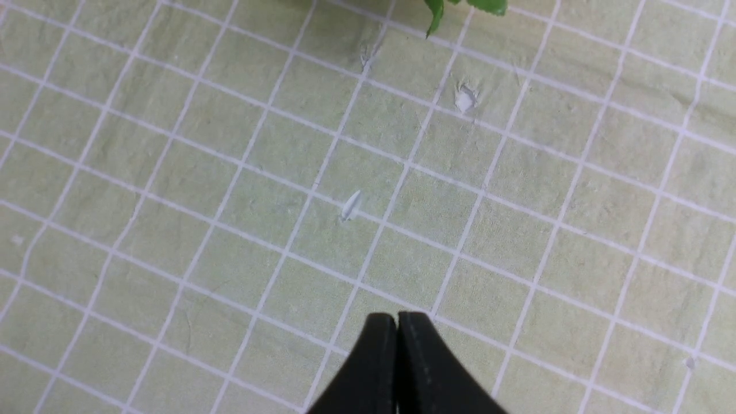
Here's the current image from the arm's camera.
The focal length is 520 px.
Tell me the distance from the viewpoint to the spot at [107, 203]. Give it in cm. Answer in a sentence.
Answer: The depth is 33.3 cm.
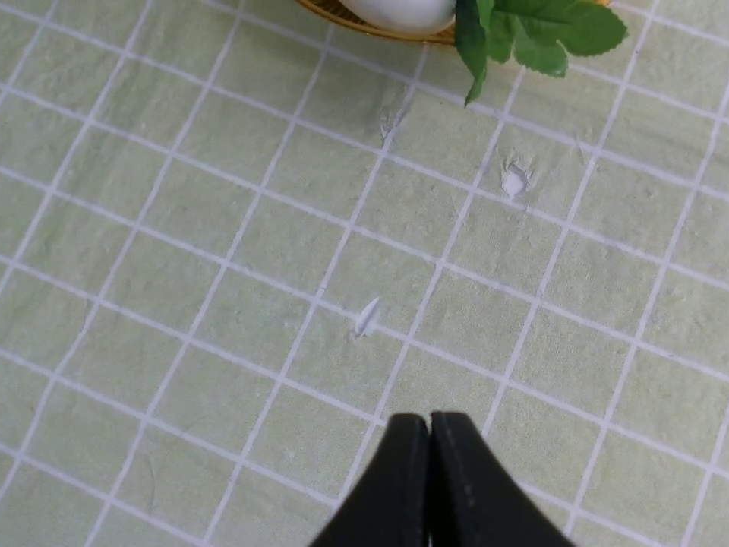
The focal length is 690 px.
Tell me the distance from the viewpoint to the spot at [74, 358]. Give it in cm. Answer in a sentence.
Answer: The depth is 34.2 cm.
